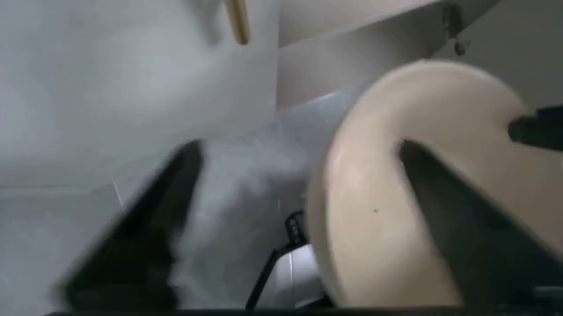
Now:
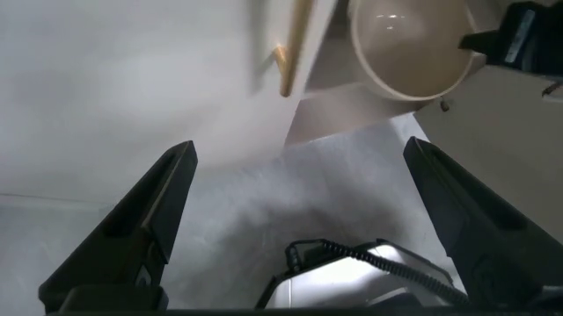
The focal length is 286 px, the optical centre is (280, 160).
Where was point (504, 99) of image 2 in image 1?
[533, 33]
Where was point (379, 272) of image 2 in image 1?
hidden
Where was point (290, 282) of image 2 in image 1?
[291, 255]
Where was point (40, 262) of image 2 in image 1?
[25, 254]
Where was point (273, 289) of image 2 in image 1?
[273, 263]
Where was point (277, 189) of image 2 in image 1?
[276, 156]
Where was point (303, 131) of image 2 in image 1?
[297, 91]
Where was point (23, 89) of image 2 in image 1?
out of view
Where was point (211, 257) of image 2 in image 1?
[214, 230]
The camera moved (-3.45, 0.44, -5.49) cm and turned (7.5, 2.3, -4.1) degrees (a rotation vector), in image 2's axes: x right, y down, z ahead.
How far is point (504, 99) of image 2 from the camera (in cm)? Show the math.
Same point in image 1: (533, 33)
Lens distortion: small
With the camera's turn undone = (533, 33) rotated by (-7.5, -2.3, 4.1) degrees = (510, 95)
Shift in x = 510 - 504 = 6 px, too small to triangulate
Depth ≈ 50.6 cm
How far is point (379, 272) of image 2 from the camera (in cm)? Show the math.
Same point in image 1: hidden, so can't triangulate
Depth ≈ 55.6 cm
